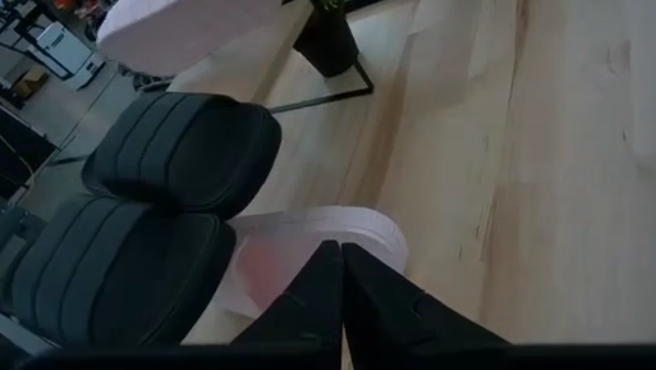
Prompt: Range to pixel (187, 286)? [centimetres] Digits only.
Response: 22.0

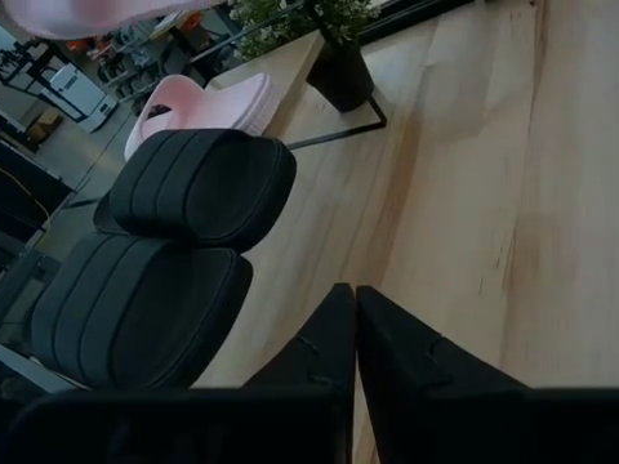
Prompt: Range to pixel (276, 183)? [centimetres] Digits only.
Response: 27.3

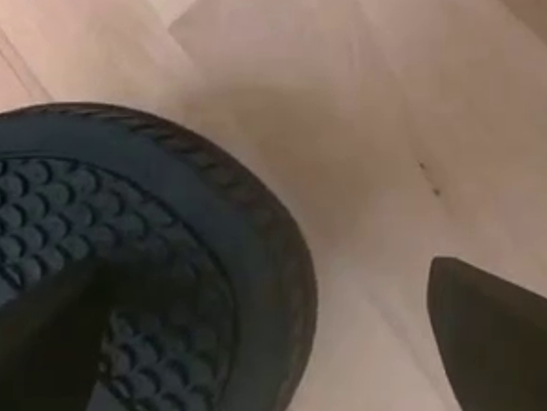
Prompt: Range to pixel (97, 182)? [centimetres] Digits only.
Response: 10.6

